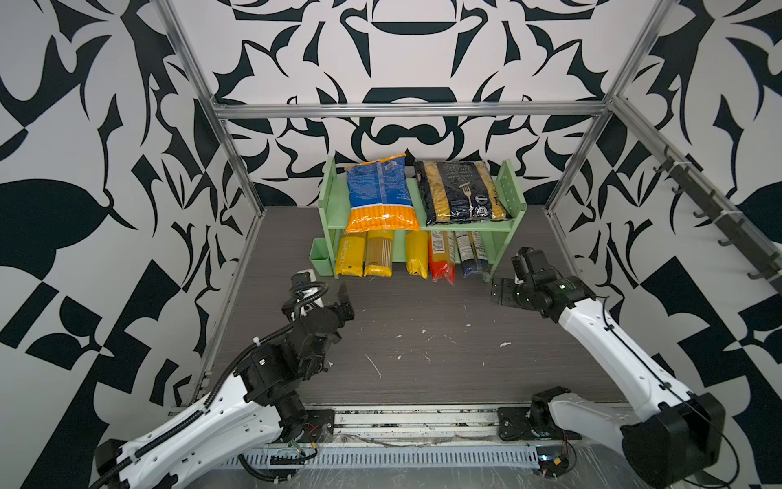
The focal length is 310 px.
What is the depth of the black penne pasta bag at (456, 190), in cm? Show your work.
Real size ~ 19.9 cm
Edges: (419, 193), (494, 188)
Size in pixels = sqrt((494 - 419)**2 + (193 - 188)**2) = 75 px
Depth = focal length * real size / size in pixels = 310 * 19.9 / 75 = 82.3 cm
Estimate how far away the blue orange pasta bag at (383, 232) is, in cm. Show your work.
Real size ~ 18.7 cm
Edges: (346, 233), (420, 230)
Size in pixels = sqrt((420 - 346)**2 + (233 - 230)**2) = 74 px
Depth = focal length * real size / size in pixels = 310 * 18.7 / 74 = 78.3 cm
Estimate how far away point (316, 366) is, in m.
0.543
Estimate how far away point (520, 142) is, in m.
1.063
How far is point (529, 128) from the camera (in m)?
1.021
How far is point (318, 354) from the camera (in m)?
0.524
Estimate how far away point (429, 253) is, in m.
0.913
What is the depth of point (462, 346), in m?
0.877
